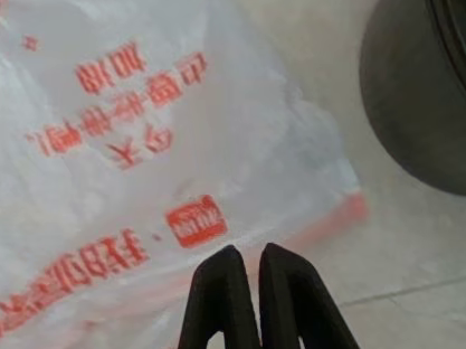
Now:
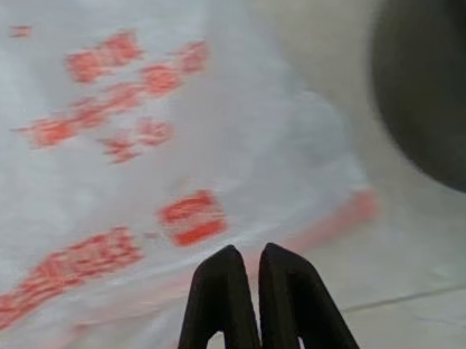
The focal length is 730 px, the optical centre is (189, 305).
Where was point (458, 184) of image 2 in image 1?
[445, 186]
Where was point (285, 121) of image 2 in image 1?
[282, 129]
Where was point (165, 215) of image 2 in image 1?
[170, 218]
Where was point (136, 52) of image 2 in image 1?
[140, 63]
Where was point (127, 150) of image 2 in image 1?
[132, 156]
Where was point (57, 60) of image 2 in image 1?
[64, 71]
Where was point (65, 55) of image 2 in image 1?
[72, 66]
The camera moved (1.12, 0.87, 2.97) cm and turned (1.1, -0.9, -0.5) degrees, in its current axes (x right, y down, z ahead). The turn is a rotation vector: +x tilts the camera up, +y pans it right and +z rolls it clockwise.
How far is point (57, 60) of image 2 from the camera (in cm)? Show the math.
Match in image 1: (64, 71)
Lens distortion: small
Without the rotation = (64, 71) rotated by (-1.1, 0.9, 0.5) degrees = (78, 86)
Parallax in y = 86 - 60 = 26 px
Pixels from centre = 86 - 305 = -219 px
Depth = (focal length * move down - pixels from centre * move ahead) / parallax = (730 * 0.87 - (-219) * 2.97) / 26 = (635.1 - (-650.43)) / 26 = 1285.53 / 26 = 49.4 cm
